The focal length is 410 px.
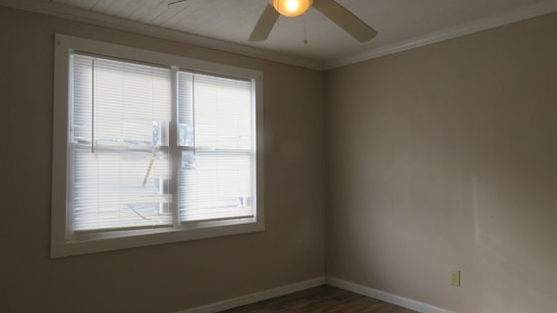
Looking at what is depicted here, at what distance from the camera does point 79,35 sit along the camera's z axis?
3082mm

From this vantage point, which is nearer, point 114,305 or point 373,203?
point 114,305

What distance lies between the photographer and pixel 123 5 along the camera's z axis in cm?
297

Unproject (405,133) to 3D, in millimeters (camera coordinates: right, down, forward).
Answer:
(1221, -217, 3909)

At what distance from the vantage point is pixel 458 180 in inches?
138

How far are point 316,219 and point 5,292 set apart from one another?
2.95 metres

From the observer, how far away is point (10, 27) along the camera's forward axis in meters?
2.83

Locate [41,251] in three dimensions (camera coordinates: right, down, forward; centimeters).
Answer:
(-169, 68, 289)

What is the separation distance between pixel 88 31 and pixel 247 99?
1.54 meters

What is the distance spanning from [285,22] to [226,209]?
5.89ft

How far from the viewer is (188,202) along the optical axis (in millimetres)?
3640

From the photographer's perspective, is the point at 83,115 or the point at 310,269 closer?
the point at 83,115

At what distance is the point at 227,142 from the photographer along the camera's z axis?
3922 millimetres

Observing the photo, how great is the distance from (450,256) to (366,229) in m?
0.92

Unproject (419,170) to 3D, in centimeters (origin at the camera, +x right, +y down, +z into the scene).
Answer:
(132, 13, 379)

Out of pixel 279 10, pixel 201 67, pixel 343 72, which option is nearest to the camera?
pixel 279 10

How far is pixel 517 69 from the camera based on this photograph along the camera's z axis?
10.3 feet

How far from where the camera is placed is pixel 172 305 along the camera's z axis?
347 centimetres

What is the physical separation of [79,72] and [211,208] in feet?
5.26

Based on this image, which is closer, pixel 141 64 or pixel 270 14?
pixel 270 14

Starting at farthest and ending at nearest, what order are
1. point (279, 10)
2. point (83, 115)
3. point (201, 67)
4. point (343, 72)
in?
point (343, 72) > point (201, 67) > point (83, 115) > point (279, 10)

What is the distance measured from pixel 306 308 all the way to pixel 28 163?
2.64 metres

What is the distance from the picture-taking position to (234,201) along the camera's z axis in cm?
396
